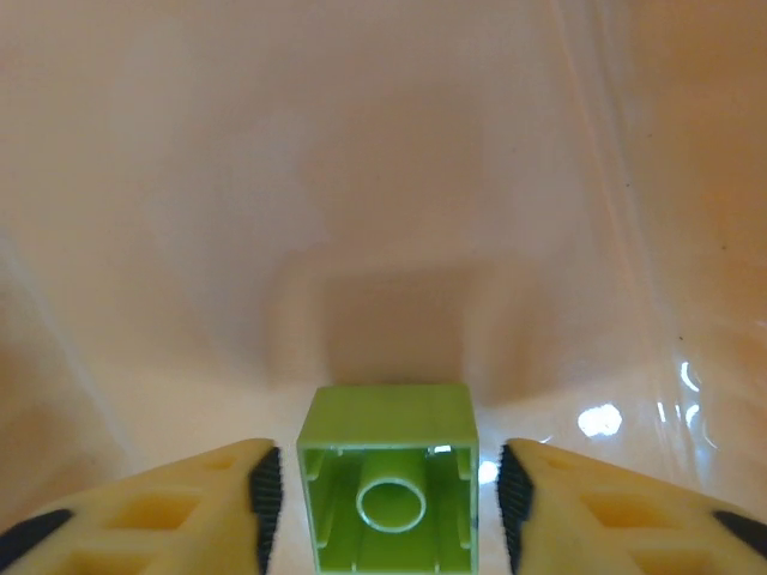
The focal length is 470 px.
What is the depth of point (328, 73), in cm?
8.4
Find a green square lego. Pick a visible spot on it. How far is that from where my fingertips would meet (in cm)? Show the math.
Where the fingertips would meet: pixel (390, 459), depth ≈ 9.3 cm
Green square lego: pixel (387, 452), depth ≈ 8.8 cm
Ahead = object depth - fingertip depth = 8.8 - 9.3 = -0.5 cm
Right of the fingertips ≈ -0.1 cm
Down from the fingertips ≈ -0.3 cm
Distance = sqrt(ahead^2 + right^2 + down^2) = sqrt((-0.5)^2 + (-0.1)^2 + (-0.3)^2) = 0.6 cm
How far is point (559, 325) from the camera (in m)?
0.096
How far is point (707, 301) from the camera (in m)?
0.087
